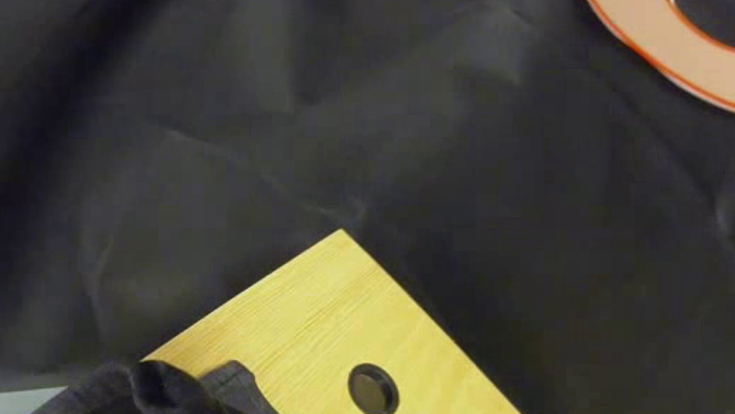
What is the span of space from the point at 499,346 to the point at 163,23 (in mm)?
550

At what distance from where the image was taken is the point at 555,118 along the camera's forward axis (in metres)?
0.355

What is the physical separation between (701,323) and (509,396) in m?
0.234

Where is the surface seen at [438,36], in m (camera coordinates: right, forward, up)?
(0.067, 0.393, 0.183)

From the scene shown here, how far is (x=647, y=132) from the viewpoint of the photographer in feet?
1.044

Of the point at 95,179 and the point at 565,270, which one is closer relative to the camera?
the point at 565,270

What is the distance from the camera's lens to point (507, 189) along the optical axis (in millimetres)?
392

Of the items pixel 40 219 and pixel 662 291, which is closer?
pixel 662 291

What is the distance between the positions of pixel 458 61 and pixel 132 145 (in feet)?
1.342

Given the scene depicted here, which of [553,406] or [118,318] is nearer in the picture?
[553,406]

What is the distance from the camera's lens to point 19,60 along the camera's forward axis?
331 millimetres

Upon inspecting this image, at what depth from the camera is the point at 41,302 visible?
61.3 centimetres

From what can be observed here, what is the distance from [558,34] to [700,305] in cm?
28.8

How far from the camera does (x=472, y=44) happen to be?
1.242ft

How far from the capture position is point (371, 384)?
14.74 inches

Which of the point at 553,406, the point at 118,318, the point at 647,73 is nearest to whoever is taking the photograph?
the point at 647,73

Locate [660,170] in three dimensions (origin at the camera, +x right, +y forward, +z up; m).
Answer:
(0.240, 0.320, 0.051)

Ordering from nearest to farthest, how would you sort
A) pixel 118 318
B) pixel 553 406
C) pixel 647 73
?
pixel 647 73 → pixel 553 406 → pixel 118 318

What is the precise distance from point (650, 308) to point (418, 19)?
1.187 ft

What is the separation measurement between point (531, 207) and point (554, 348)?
16.1 cm

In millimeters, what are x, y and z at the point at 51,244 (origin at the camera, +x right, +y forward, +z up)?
(-468, 561, -35)

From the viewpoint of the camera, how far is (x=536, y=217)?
0.384 metres

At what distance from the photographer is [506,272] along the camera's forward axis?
1.355 ft
